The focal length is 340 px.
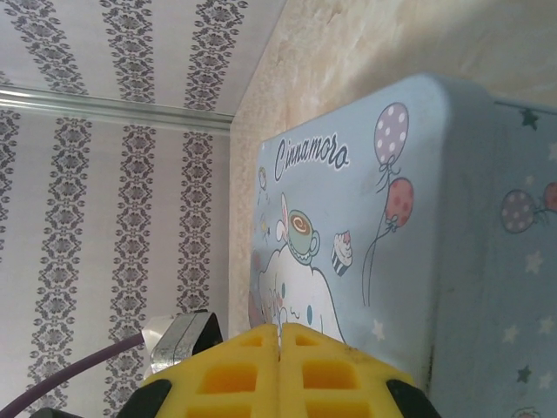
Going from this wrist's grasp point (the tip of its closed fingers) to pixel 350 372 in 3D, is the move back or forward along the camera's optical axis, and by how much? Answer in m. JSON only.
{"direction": "back", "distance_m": 0.024}

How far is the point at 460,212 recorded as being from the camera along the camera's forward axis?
8.4 cm

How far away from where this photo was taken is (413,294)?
0.090 m

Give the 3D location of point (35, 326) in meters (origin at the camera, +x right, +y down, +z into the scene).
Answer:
(-0.473, 0.222, 0.657)

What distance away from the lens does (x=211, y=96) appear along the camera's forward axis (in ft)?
2.437

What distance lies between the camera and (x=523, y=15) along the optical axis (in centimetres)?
13.8

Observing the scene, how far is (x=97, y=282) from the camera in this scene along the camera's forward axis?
705 mm

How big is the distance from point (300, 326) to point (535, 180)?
7.4cm

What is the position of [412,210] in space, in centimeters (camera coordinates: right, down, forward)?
(3.6, -0.1, 9.2)

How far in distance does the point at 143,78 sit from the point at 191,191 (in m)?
0.258

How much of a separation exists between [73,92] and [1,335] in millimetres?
500

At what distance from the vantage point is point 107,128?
0.764 meters

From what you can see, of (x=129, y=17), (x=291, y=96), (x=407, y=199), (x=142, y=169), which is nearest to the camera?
(x=407, y=199)

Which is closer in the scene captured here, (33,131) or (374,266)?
(374,266)

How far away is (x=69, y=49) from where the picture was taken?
0.584m

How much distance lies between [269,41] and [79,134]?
0.487 metres

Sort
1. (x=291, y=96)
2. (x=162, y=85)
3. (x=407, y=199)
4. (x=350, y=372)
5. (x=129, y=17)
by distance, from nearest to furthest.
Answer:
(x=350, y=372), (x=407, y=199), (x=291, y=96), (x=129, y=17), (x=162, y=85)

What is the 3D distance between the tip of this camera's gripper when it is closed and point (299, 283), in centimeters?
6.9

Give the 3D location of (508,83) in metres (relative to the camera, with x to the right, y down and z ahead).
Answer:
(0.097, -0.055, 0.143)

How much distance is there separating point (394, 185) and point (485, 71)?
3.93 inches

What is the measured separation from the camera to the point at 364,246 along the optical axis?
0.111 m

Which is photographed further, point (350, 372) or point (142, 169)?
point (142, 169)

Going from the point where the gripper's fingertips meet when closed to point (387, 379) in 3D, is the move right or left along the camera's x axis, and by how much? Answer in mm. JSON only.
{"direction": "right", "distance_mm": 20}

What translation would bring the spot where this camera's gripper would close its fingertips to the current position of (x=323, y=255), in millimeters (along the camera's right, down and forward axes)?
(17, -18, 45)

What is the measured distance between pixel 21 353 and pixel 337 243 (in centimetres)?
77.0

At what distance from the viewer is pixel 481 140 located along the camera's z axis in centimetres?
8.5
